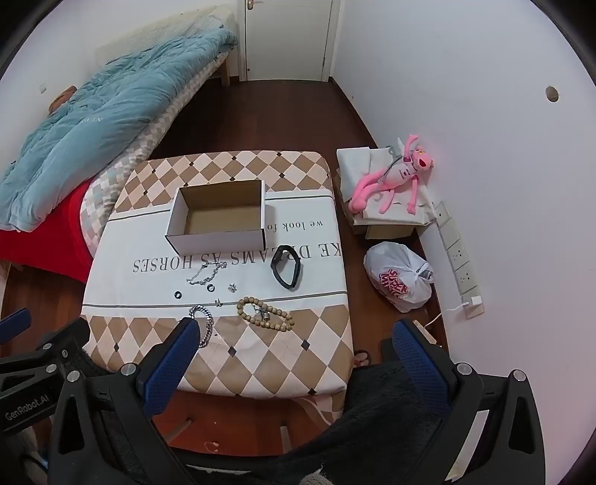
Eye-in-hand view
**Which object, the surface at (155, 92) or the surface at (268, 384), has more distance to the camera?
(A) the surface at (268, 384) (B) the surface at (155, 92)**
(B) the surface at (155, 92)

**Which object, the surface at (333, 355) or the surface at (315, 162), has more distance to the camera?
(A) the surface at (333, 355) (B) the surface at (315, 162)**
(B) the surface at (315, 162)

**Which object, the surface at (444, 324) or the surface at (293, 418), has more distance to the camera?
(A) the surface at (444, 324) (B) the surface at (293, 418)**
(A) the surface at (444, 324)

